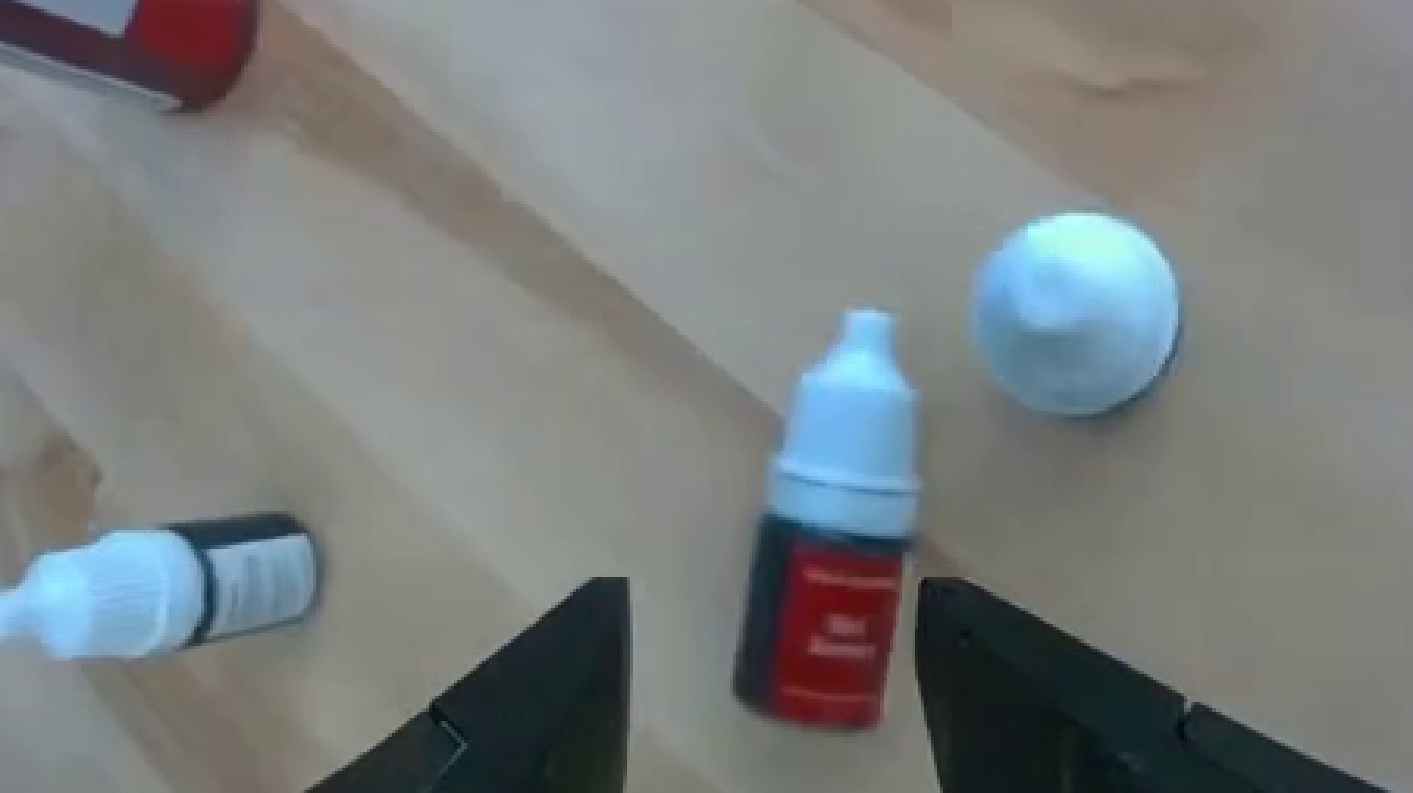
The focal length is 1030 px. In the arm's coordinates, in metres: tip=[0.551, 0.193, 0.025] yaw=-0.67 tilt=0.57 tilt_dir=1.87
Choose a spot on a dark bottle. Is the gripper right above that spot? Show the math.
Dark bottle: at (158, 587)
Spot straight below the gripper: (817, 624)
Offset right in the picture ≈ -0.091 m
Offset up in the picture ≈ -0.001 m
Picture right, in the arm's axes = (cos(yaw), sin(yaw)) = (cos(-0.67), sin(-0.67)) = (0.784, -0.621)
Picture up, in the arm's axes = (-sin(yaw), cos(yaw)) = (0.621, 0.784)
Move = offset right × picture right + offset up × picture up = -0.091 × (0.784, -0.621) + (-0.001) × (0.621, 0.784) = (-0.072, 0.056) m
Goal = tip + move = (0.551, 0.193) + (-0.072, 0.056) = (0.479, 0.249) m
Distance to move = √((-0.072)² + 0.056²) = 0.091 m
Lined up (within 0.02 m)? 0.091 ≥ 0.02, so no
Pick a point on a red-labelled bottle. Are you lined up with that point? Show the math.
Red-labelled bottle: at (828, 565)
Spot straight below the gripper: (817, 624)
Offset right in the picture ≈ 0.001 m
Offset up in the picture ≈ 0.007 m
Picture right, in the arm's axes = (cos(yaw), sin(yaw)) = (cos(-0.67), sin(-0.67)) = (0.784, -0.621)
Picture up, in the arm's axes = (-sin(yaw), cos(yaw)) = (0.621, 0.784)
Move = offset right × picture right + offset up × picture up = 0.001 × (0.784, -0.621) + 0.007 × (0.621, 0.784) = (0.005, 0.005) m
Goal = tip + move = (0.551, 0.193) + (0.005, 0.005) = (0.556, 0.198) m
Distance to move = √(0.005² + 0.005²) = 0.007 m
Lined up (within 0.02 m)? 0.007 < 0.02, so yes
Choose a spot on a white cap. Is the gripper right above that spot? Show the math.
White cap: at (1073, 311)
Spot straight below the gripper: (817, 624)
Offset right in the picture ≈ 0.027 m
Offset up in the picture ≈ 0.034 m
Picture right, in the arm's axes = (cos(yaw), sin(yaw)) = (cos(-0.67), sin(-0.67)) = (0.784, -0.621)
Picture up, in the arm's axes = (-sin(yaw), cos(yaw)) = (0.621, 0.784)
Move = offset right × picture right + offset up × picture up = 0.027 × (0.784, -0.621) + 0.034 × (0.621, 0.784) = (0.042, 0.010) m
Goal = tip + move = (0.551, 0.193) + (0.042, 0.010) = (0.593, 0.203) m
Distance to move = √(0.042² + 0.010²) = 0.043 m
Lined up (within 0.02 m)? 0.043 ≥ 0.02, so no
